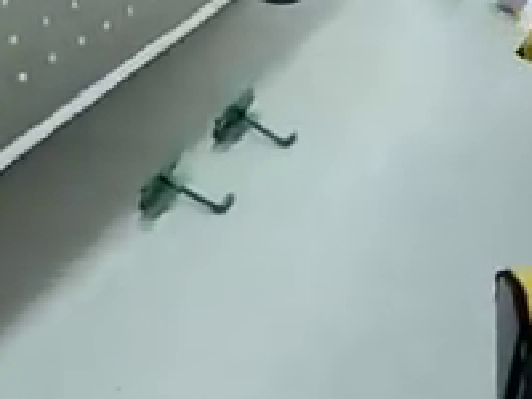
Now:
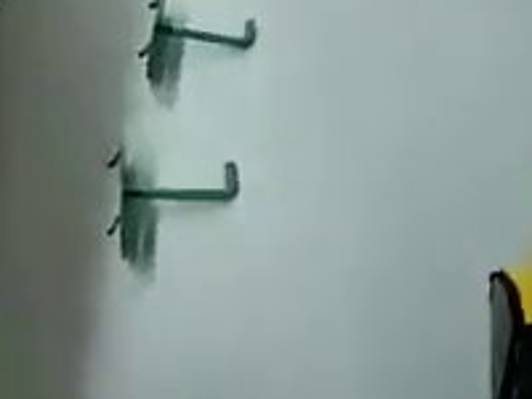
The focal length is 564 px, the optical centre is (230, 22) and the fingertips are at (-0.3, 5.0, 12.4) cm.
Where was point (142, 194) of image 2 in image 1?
[174, 186]
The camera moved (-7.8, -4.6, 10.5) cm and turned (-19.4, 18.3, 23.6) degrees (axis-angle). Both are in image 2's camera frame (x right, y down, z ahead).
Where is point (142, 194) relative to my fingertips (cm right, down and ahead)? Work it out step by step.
In image 1: (174, 186)
Lens distortion: small
Without the rotation = (174, 186) rotated by (19.4, -18.3, -23.6) degrees = (26, 45)
Disparity in y = 45 - 194 = -149 px
Pixels from centre = 45 - 22 = 23 px
Depth = (focal length × move down - pixels from centre × move ahead) / disparity = (564 × (-4.6) - 23 × 10.5) / (-149) = (-2594.4 - 241.5) / (-149) = -2835.9 / (-149) = 19.0 cm
Right of the camera ≈ -3.1 cm
Down from the camera ≈ 6.0 cm
Offset = (right, down, depth) - fingertips = (-3.1, 6.0, 19.0) - (-0.3, 5.0, 12.4) = (-2.8, 1.0, 6.6) cm
Would closing now pinch that exact spot? no
